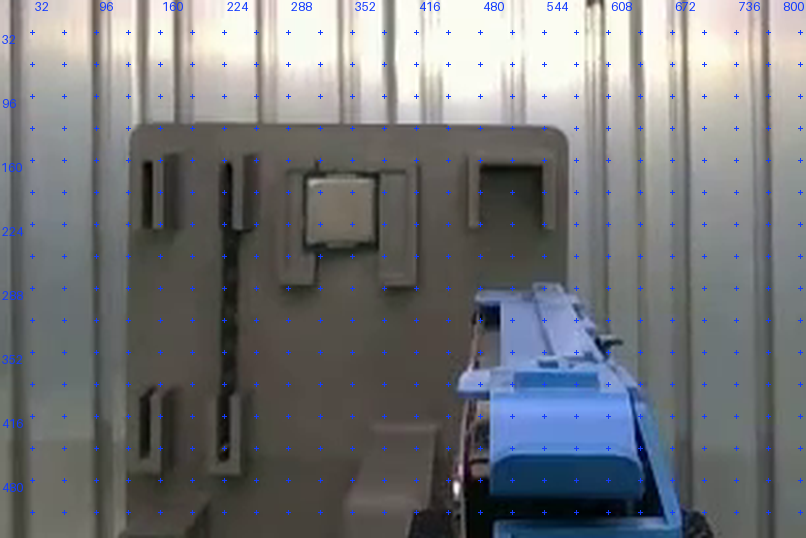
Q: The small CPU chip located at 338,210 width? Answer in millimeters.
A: 33 millimeters
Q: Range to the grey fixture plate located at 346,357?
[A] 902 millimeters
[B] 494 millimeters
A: [B] 494 millimeters
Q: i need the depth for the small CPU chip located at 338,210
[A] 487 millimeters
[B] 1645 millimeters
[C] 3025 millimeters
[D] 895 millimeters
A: [A] 487 millimeters
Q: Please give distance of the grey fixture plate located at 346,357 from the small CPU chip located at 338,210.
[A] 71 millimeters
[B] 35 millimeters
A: [A] 71 millimeters
